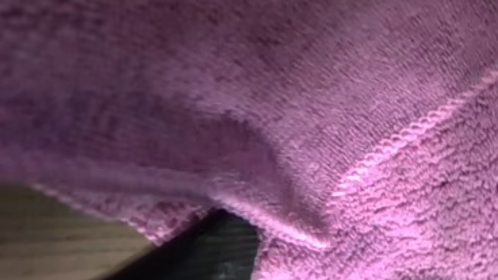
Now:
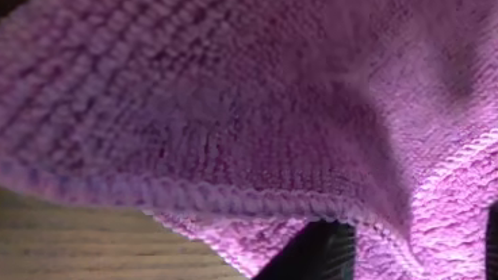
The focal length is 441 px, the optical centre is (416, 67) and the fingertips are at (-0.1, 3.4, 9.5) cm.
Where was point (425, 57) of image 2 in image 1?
[364, 29]
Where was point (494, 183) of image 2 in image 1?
[446, 160]
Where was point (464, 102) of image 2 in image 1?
[410, 77]
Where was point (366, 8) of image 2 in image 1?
out of view
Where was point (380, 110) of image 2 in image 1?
[318, 85]
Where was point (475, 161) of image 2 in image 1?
[425, 139]
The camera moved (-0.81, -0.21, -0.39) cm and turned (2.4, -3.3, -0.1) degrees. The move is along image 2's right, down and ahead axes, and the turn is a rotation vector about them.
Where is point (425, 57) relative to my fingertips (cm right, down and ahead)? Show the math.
Same point in image 1: (364, 29)
Lens distortion: small
Without the rotation = (364, 29) rotated by (-2.4, 3.3, 0.1) degrees = (390, 48)
Parallax in x = 390 - 425 = -35 px
Pixels from centre = 390 - 416 = -26 px
Depth = (focal length × move right - pixels from centre × move ahead) / parallax = (441 × (-0.81) - (-26) × (-0.39)) / (-35) = (-357.21 - 10.14) / (-35) = -367.35 / (-35) = 10.5 cm
Right of the camera = (x - centre x) × depth / focal length = (425 - 416) × 10.5 / 441 = 0.2 cm
Down from the camera = (y - centre y) × depth / focal length = (57 - 67) × 10.5 / 441 = -0.2 cm
Offset = (right, down, depth) - fingertips = (0.2, -0.2, 10.5) - (-0.1, 3.4, 9.5) = (0.3, -3.6, 1.0) cm
Is that point where the fingertips would close? no
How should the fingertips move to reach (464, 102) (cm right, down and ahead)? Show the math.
Same point in image 1: (410, 77)
Lens distortion: small
Without the rotation = (410, 77) rotated by (-2.4, 3.3, 0.1) degrees = (435, 96)
Parallax in x = 435 - 464 = -29 px
Pixels from centre = 435 - 416 = 19 px
Depth = (focal length × move right - pixels from centre × move ahead) / parallax = (441 × (-0.81) - 19 × (-0.39)) / (-29) = (-357.21 - (-7.41)) / (-29) = -349.8 / (-29) = 12.1 cm
Right of the camera = (x - centre x) × depth / focal length = (464 - 416) × 12.1 / 441 = 1.3 cm
Down from the camera = (y - centre y) × depth / focal length = (102 - 67) × 12.1 / 441 = 1.0 cm
Offset = (right, down, depth) - fingertips = (1.3, 1.0, 12.1) - (-0.1, 3.4, 9.5) = (1.4, -2.4, 2.6) cm
Is that point where the fingertips would close? no
